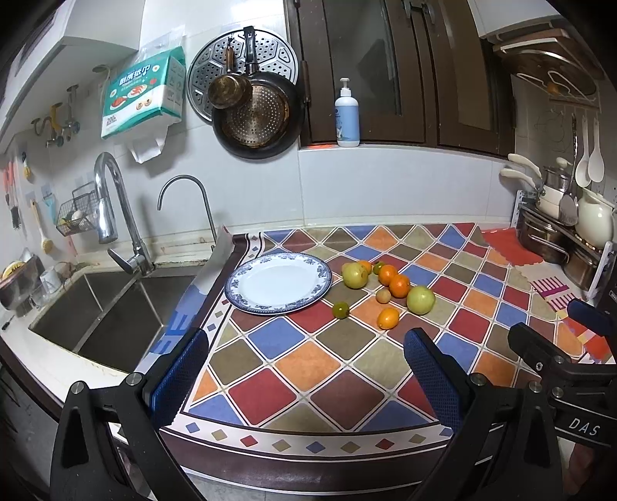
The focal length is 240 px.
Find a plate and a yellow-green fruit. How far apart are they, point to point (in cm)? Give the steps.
Plate: pixel (278, 285), depth ≈ 48.3 cm
Yellow-green fruit: pixel (355, 275), depth ≈ 43.3 cm
Difference in the image plane ≈ 15.0 cm
Depth difference = 48.3 − 43.3 = 5.0 cm
Straight-line distance = √(difference in the image plane² + depth difference²) = √(15.0² + 5.0²) = 15.8 cm
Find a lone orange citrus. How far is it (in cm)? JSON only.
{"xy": [388, 318], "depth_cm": 34.5}
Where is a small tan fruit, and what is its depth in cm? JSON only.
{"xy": [383, 296], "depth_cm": 40.2}
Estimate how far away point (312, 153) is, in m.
0.552
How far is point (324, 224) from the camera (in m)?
0.639
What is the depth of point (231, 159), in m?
0.559
